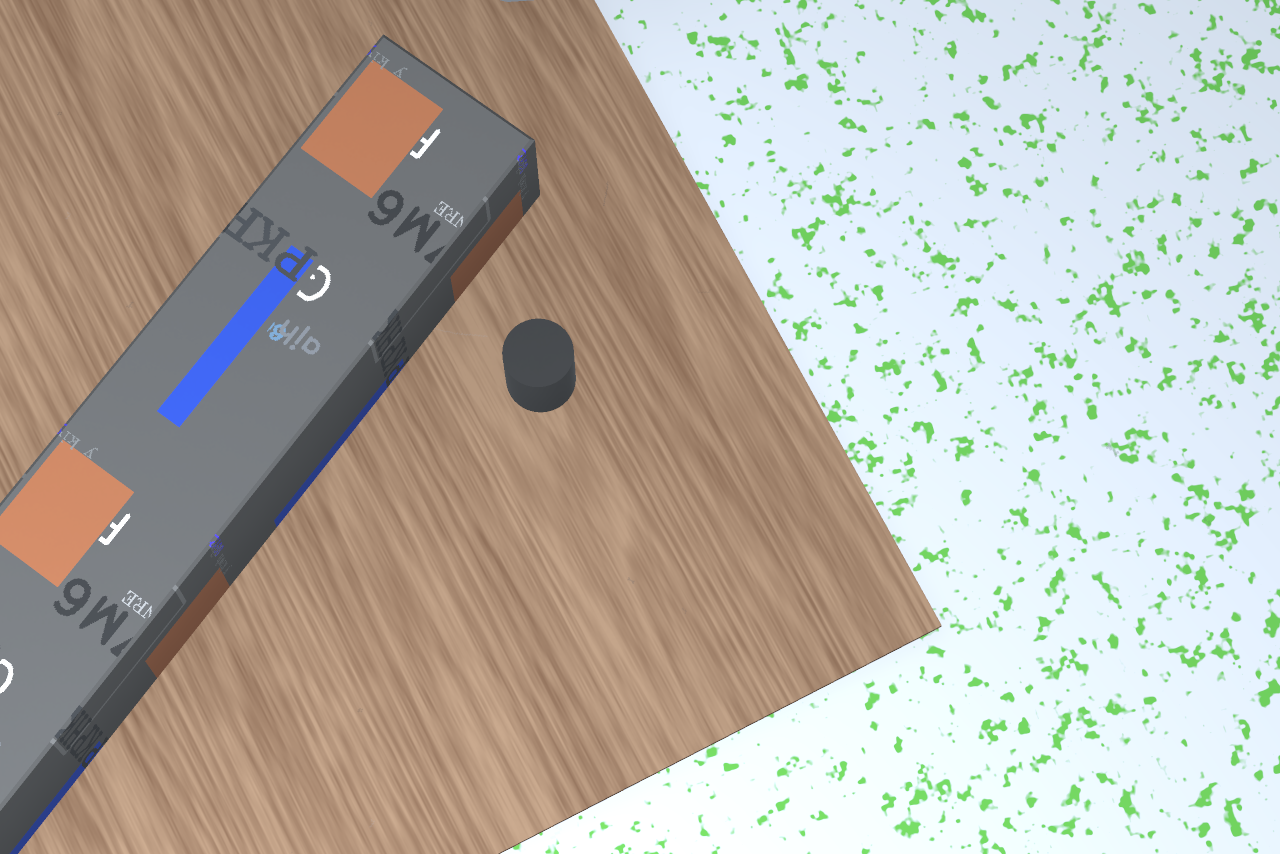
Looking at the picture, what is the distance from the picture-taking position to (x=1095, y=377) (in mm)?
807

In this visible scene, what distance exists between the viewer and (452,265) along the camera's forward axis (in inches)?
30.96

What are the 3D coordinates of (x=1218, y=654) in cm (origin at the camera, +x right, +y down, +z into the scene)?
(13.5, 5.3, 78.8)

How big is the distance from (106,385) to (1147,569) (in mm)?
245

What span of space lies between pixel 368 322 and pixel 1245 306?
21.1 cm

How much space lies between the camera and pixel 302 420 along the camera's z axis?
0.762m

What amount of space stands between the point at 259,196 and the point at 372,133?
0.030 m

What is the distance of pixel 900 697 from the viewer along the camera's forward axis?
786mm

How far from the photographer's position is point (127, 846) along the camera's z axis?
77.5 cm

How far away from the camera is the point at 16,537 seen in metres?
0.755

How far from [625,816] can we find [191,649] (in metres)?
0.108

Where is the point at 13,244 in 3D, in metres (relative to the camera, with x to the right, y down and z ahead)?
(-0.151, -0.044, 0.815)

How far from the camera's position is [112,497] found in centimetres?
75.7

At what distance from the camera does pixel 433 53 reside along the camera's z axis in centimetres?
82.8

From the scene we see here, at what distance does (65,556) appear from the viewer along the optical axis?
0.754 m

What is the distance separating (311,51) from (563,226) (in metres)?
0.077

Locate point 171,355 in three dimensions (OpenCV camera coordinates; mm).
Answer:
(-106, -16, 766)
